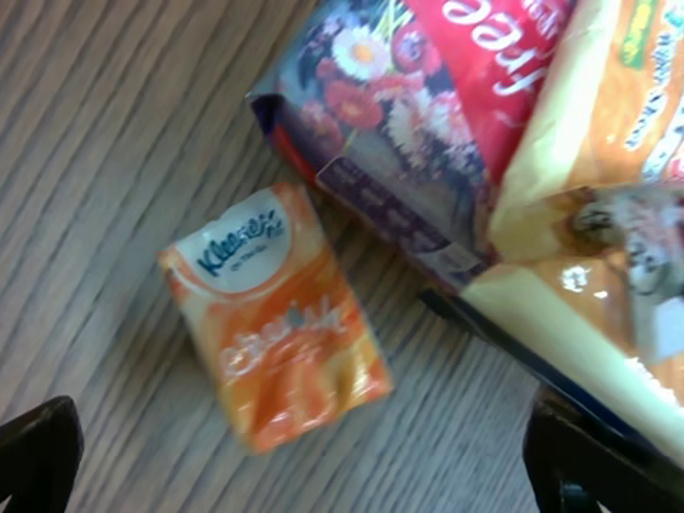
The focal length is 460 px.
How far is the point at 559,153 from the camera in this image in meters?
0.104

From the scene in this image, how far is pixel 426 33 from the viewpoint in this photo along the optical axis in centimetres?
11.8

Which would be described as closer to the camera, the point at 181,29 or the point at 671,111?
the point at 671,111

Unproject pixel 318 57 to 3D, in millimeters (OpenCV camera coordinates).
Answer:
(-6, -50, 116)

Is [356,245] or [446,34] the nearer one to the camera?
[446,34]

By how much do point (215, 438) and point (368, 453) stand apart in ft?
0.195

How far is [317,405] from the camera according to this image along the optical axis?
14.8 cm

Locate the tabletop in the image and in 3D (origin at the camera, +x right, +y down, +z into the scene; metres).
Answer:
[19, 185], at (-0.114, -0.025, 0.153)

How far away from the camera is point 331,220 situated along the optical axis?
0.177 m

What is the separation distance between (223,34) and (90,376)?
5.30 inches

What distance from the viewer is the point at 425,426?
18.7 centimetres

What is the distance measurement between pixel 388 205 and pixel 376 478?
4.49 inches

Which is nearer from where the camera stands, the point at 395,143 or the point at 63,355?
the point at 395,143

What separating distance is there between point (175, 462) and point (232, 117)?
130mm

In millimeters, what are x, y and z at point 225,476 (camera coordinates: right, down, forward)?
(-44, 83, 172)

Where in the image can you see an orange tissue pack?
[275,331]

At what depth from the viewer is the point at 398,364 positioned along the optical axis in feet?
0.603

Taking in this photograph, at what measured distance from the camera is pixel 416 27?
11.7 cm

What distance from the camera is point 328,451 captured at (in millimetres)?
179
